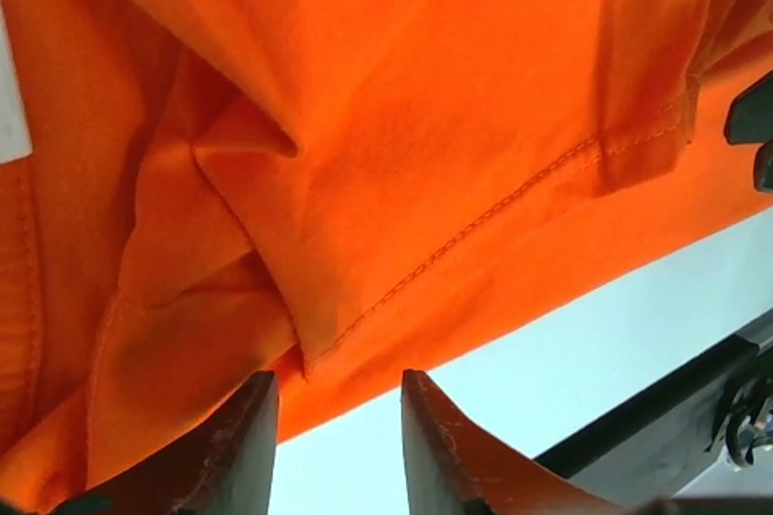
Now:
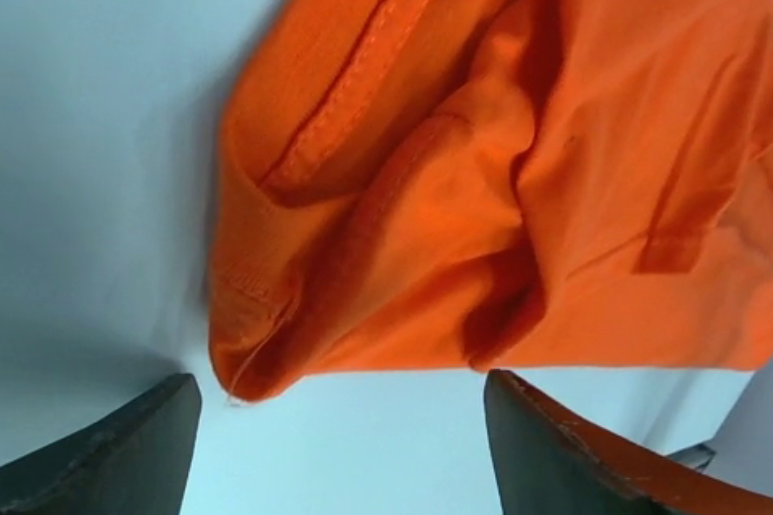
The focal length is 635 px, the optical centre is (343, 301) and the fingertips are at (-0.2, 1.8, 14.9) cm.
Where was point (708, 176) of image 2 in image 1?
[653, 29]
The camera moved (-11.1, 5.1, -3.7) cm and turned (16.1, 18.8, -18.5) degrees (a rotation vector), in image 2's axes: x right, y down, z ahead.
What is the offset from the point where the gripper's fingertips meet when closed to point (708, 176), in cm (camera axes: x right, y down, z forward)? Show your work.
In image 1: (653, 29)
Lens distortion: small
Corrected for the turn = (653, 29) rotated by (-16.1, -18.8, 18.5) degrees = (447, 300)
Shift in x = 447 - 708 = -261 px
Pixels from centre = 447 - 343 = 104 px
Depth = (focal length * move right - pixels from centre * move ahead) / shift = (635 * (-11.1) - 104 * (-3.7)) / (-261) = (-7048.5 - (-384.8)) / (-261) = -6663.7 / (-261) = 25.5 cm
Right of the camera = (x - centre x) * depth / focal length = (708 - 343) * 25.5 / 635 = 14.7 cm
Down from the camera = (y - centre y) * depth / focal length = (176 - 301) * 25.5 / 635 = -5.0 cm
Offset = (right, down, depth) - fingertips = (14.7, -5.0, 25.5) - (-0.2, 1.8, 14.9) = (14.9, -6.8, 10.6) cm
Is that point where the fingertips would close? no
